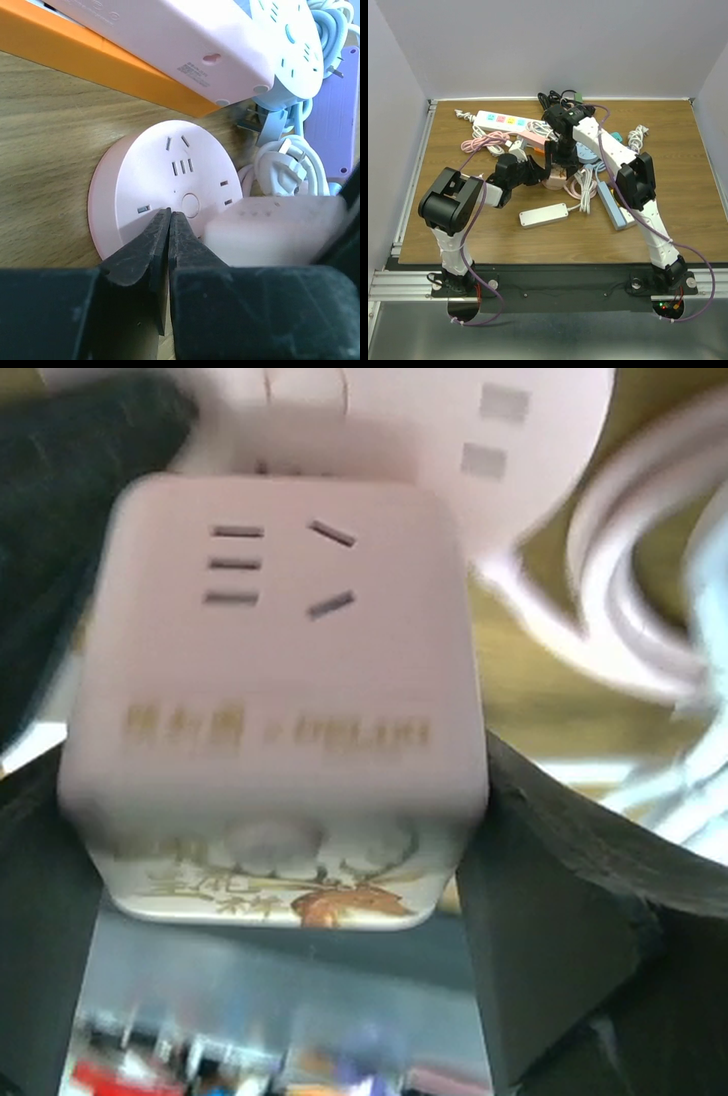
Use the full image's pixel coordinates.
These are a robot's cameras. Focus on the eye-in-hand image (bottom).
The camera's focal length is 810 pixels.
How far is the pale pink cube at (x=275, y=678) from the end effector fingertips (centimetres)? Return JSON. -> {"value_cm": 4.0}
